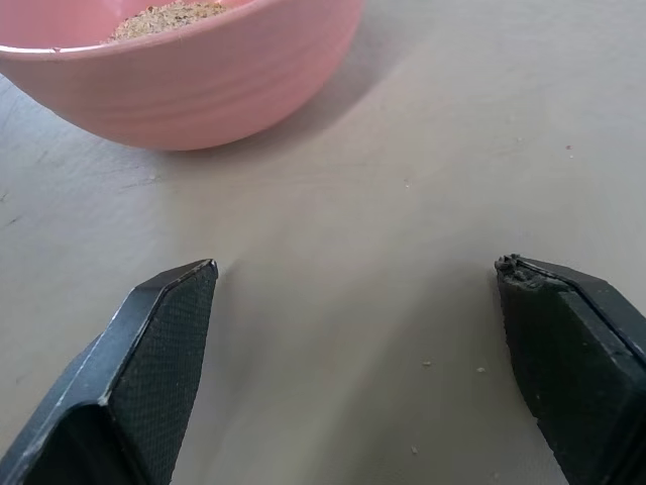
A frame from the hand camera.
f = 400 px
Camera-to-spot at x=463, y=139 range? about 0.13 metres
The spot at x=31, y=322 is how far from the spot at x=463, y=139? about 0.14 metres
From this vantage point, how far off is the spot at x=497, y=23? about 0.16 metres
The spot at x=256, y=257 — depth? about 0.11 metres
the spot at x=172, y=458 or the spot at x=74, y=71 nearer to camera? the spot at x=172, y=458
